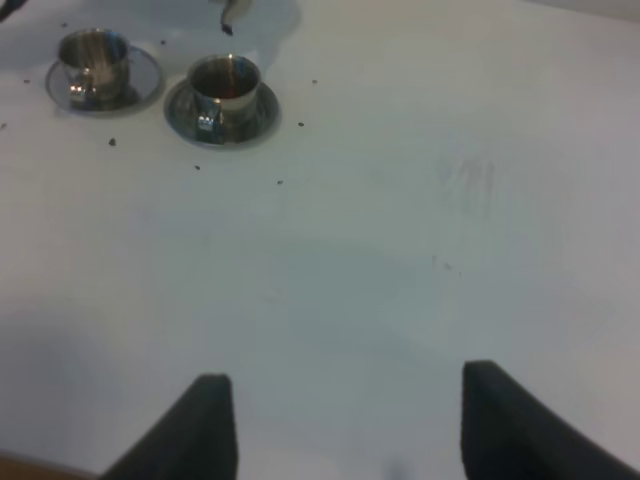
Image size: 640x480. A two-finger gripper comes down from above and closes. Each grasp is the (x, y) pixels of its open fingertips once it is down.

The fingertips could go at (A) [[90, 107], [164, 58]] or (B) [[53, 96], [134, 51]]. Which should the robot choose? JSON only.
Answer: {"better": "B", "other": "slips"}

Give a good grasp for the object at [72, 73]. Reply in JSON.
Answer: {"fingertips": [[45, 81], [150, 76]]}

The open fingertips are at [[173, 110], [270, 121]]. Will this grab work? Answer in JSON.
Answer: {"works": true}

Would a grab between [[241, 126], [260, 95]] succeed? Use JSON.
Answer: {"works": false, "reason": "too_narrow"}

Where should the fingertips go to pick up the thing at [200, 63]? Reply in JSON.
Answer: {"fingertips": [[173, 115], [278, 114]]}

